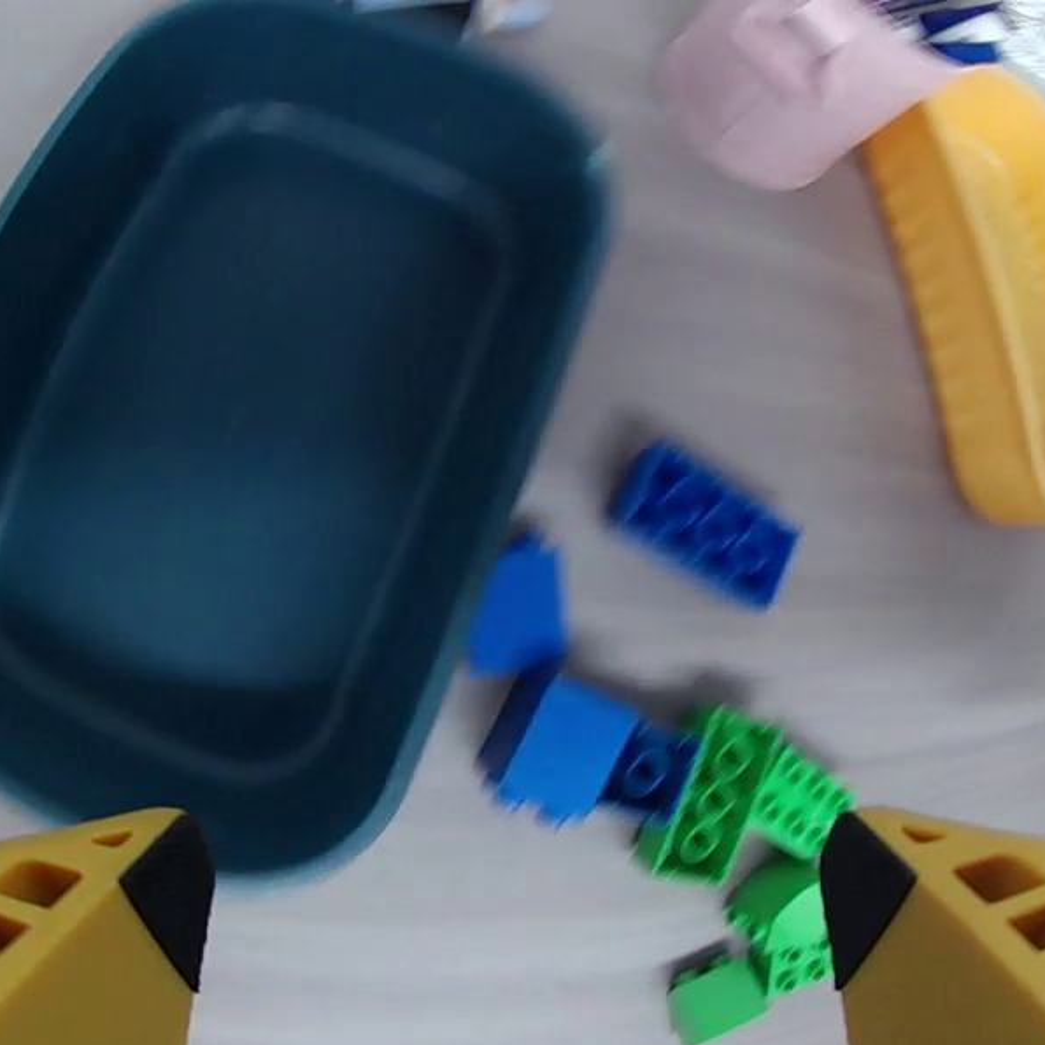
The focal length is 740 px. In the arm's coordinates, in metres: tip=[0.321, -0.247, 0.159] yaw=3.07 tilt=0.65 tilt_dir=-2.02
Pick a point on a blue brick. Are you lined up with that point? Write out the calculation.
Blue brick: at (677, 505)
Where the gripper would land, going straight down: (405, 759)
Error right in the picture ≈ 0.098 m
Error up in the picture ≈ 0.071 m
Picture right, in the arm's axes = (cos(yaw), sin(yaw)) = (cos(3.07), sin(3.07)) = (-0.997, 0.072)
Picture up, in the arm's axes = (-sin(yaw), cos(yaw)) = (-0.072, -0.997)
Move = error right × picture right + error up × picture up = 0.098 × (-0.997, 0.072) + 0.071 × (-0.072, -0.997) = (-0.103, -0.064) m
New position = tip + move = (0.321, -0.247) + (-0.103, -0.064) = (0.218, -0.311) m
Distance to move = √((-0.103)² + (-0.064)²) = 0.121 m
Lined up (within 0.02 m)? 0.121 ≥ 0.02, so no
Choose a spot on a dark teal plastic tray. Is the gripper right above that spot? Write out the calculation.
Dark teal plastic tray: at (228, 405)
Where the gripper would land, going straight down: (405, 759)
Error right in the picture ≈ -0.049 m
Error up in the picture ≈ 0.100 m
Picture right, in the arm's axes = (cos(yaw), sin(yaw)) = (cos(3.07), sin(3.07)) = (-0.997, 0.072)
Picture up, in the arm's axes = (-sin(yaw), cos(yaw)) = (-0.072, -0.997)
Move = error right × picture right + error up × picture up = -0.049 × (-0.997, 0.072) + 0.100 × (-0.072, -0.997) = (0.042, -0.103) m
New position = tip + move = (0.321, -0.247) + (0.042, -0.103) = (0.363, -0.350) m
Distance to move = √(0.042² + (-0.103)²) = 0.111 m
Lined up (within 0.02 m)? 0.111 ≥ 0.02, so no
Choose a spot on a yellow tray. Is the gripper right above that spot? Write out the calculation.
Yellow tray: at (1028, 316)
Where the gripper would land, going straight down: (405, 759)
Error right in the picture ≈ 0.360 m
Error up in the picture ≈ 0.195 m
Picture right, in the arm's axes = (cos(yaw), sin(yaw)) = (cos(3.07), sin(3.07)) = (-0.997, 0.072)
Picture up, in the arm's axes = (-sin(yaw), cos(yaw)) = (-0.072, -0.997)
Move = error right × picture right + error up × picture up = 0.360 × (-0.997, 0.072) + 0.195 × (-0.072, -0.997) = (-0.373, -0.168) m
New position = tip + move = (0.321, -0.247) + (-0.373, -0.168) = (-0.052, -0.415) m
Distance to move = √((-0.373)² + (-0.168)²) = 0.409 m
Lined up (within 0.02 m)? 0.409 ≥ 0.02, so no
